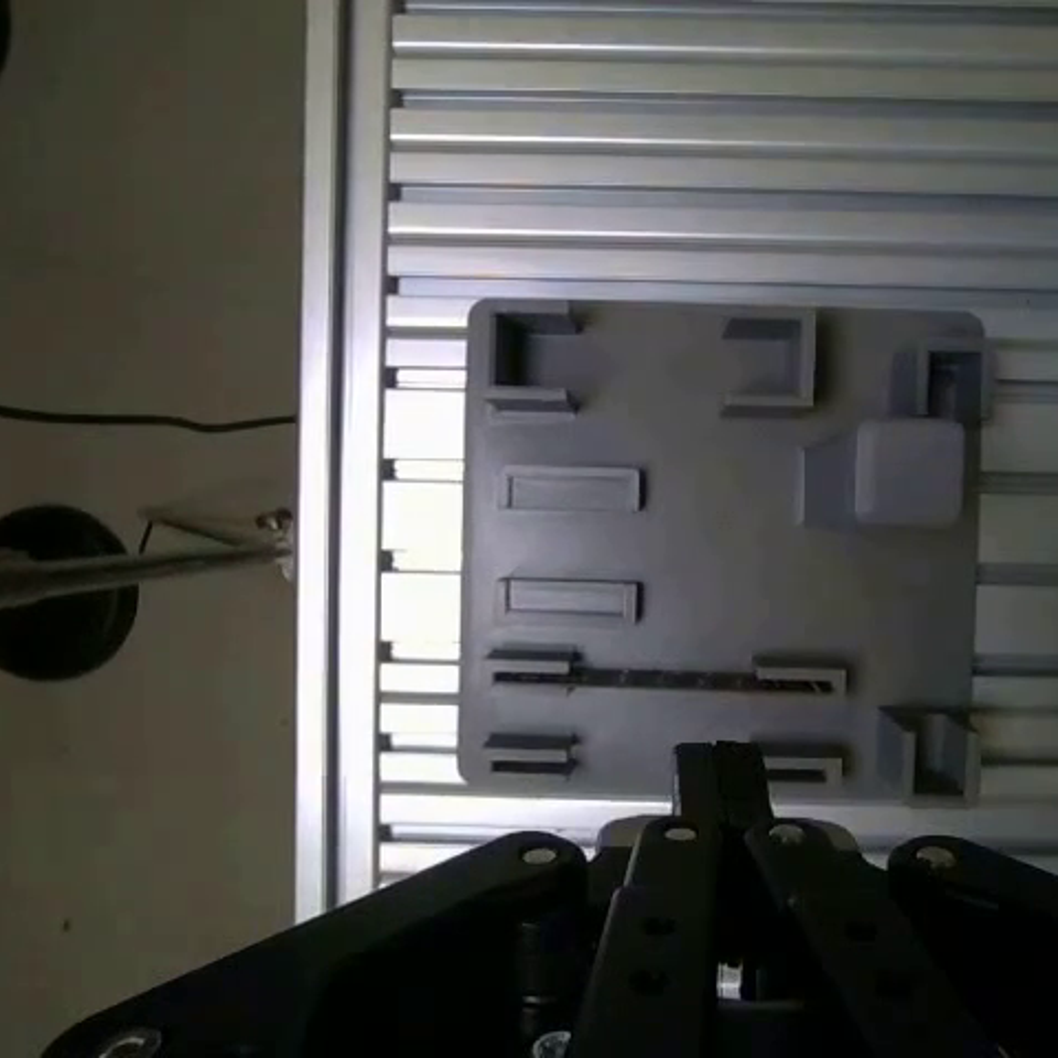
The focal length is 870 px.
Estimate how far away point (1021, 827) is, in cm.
37.4
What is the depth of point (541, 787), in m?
0.367
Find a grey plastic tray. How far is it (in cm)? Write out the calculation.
Position in the image: (721, 534)
Endpoints: (465, 544), (974, 559)
Size in the image = √((974 − 465)² + (559 − 544)²) = 509 px
Physical size ≈ 21.4 cm
Depth = focal length × physical size ÷ size in the image = 870 × 21.4 ÷ 509 = 36.6 cm
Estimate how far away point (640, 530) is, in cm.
36.5
